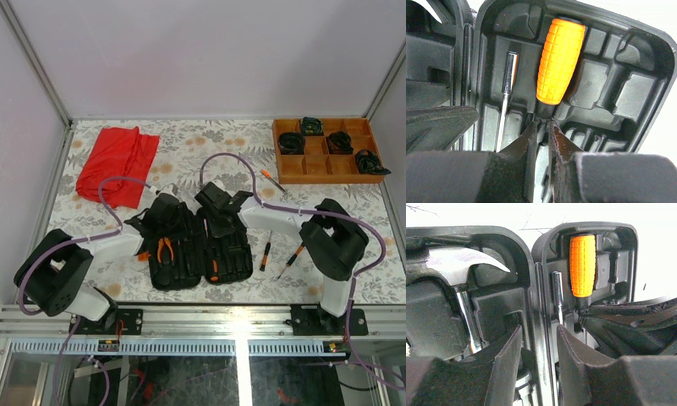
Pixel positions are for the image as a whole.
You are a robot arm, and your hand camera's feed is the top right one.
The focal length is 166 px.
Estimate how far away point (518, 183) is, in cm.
5.7
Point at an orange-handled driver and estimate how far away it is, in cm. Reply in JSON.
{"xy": [559, 58], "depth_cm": 10.0}
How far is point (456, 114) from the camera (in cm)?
10.6
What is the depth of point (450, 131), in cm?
10.5
